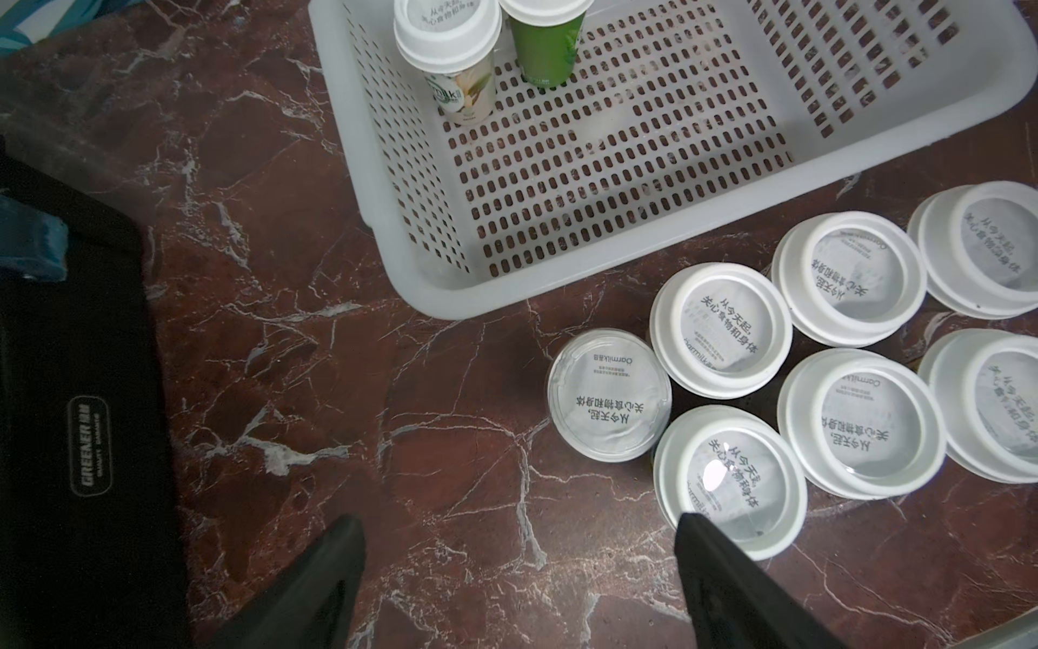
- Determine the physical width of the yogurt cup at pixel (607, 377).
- I'd put it at 2.7 inches.
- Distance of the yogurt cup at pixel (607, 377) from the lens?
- It's roughly 8.5 inches from the lens.
